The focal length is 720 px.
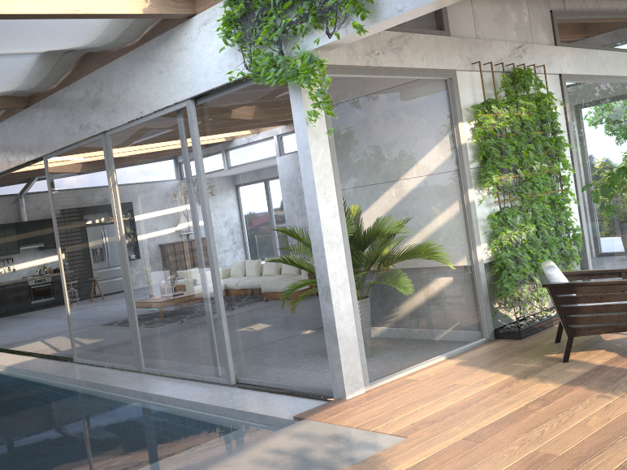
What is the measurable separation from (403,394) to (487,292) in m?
1.87

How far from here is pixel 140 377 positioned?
7951 millimetres

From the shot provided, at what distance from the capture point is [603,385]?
4963 mm

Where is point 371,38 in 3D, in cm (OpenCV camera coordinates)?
(50, -169, 613)

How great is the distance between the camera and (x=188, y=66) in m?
6.71

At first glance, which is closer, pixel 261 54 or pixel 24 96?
pixel 261 54

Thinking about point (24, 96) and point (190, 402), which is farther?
point (24, 96)

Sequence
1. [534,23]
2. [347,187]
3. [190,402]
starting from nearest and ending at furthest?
[347,187] → [190,402] → [534,23]

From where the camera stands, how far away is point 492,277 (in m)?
7.19

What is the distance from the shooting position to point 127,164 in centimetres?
788

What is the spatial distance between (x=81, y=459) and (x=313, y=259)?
7.54ft

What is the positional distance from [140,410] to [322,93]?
136 inches

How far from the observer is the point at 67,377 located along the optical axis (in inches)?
340

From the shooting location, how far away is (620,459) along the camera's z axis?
369 cm

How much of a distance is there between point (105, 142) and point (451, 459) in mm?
5653

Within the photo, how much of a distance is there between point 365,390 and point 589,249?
3905mm

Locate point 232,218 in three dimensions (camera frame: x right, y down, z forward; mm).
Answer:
(-742, -151, 6668)

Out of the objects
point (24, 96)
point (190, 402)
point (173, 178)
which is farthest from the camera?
point (24, 96)

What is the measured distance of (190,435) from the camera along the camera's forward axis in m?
5.69

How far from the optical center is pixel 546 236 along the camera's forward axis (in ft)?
24.5

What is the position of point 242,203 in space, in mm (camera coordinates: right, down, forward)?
(-639, -287, 6522)

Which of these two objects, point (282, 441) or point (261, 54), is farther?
point (261, 54)

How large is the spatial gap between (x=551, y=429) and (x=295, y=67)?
10.0 feet
